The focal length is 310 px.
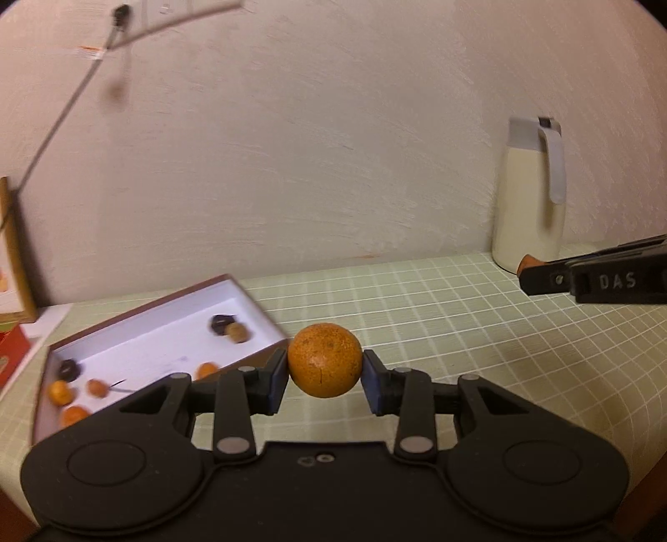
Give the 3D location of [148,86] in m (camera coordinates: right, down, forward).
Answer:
(-0.313, -0.342, 0.394)

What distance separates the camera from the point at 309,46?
0.396 m

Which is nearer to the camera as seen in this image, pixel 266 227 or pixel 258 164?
pixel 258 164

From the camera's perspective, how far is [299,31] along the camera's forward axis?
0.381m

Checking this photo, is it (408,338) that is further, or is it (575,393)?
(408,338)

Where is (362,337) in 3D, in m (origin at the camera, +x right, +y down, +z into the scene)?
(0.044, 0.068, 0.381)

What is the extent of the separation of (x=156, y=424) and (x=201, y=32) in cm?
57.2

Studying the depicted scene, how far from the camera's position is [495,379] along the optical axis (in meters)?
0.289

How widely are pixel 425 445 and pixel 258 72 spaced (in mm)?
533

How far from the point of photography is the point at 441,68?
41.9cm

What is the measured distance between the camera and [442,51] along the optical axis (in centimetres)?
40.4

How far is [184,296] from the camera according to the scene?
447 millimetres

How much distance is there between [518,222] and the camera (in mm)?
438

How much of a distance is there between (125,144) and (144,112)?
69 millimetres

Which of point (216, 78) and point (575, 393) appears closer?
point (575, 393)

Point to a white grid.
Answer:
(458, 317)

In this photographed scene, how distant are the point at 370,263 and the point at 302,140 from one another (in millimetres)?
257

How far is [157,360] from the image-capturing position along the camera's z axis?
0.365 meters
